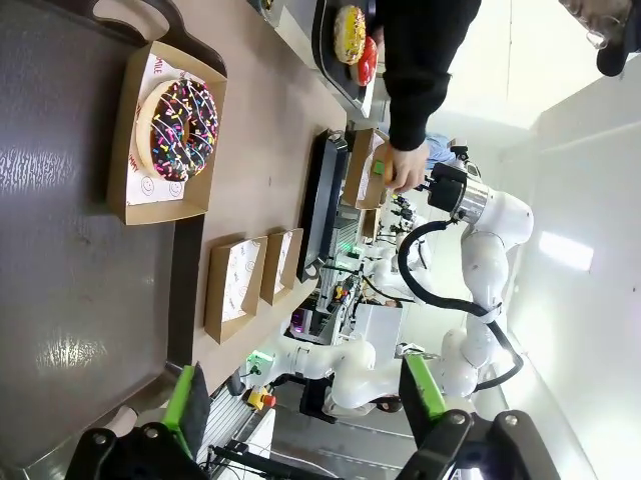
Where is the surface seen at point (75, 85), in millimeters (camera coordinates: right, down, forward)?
(-175, -114, 200)

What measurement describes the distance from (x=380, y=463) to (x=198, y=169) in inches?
164.03

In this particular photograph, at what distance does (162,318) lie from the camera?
379 mm

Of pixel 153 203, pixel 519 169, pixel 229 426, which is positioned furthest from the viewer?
pixel 519 169

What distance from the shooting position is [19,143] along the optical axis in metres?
0.168

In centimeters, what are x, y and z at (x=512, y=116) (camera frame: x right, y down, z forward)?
(230.0, -152.8, 371.7)

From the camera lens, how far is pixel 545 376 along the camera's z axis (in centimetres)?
249.0

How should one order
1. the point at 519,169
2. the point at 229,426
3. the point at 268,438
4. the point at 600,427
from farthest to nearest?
the point at 519,169 → the point at 600,427 → the point at 268,438 → the point at 229,426

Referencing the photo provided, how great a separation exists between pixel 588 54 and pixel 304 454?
209.67 inches

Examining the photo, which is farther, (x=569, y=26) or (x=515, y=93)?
(x=515, y=93)

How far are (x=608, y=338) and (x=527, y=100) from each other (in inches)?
117.87

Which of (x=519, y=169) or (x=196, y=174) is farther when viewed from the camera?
(x=519, y=169)

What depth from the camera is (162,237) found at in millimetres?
353

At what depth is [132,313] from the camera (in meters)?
0.323

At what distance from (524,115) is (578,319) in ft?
8.539

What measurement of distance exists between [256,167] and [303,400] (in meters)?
3.376

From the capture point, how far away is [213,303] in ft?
1.567

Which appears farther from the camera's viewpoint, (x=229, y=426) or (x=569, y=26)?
(x=569, y=26)

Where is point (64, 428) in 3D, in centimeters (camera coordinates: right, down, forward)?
(-22.8, 16.5, 23.5)

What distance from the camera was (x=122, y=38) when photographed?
22.7 centimetres

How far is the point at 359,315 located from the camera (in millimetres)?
2864

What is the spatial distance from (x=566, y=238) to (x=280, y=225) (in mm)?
2979

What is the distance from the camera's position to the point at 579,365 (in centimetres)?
207.6
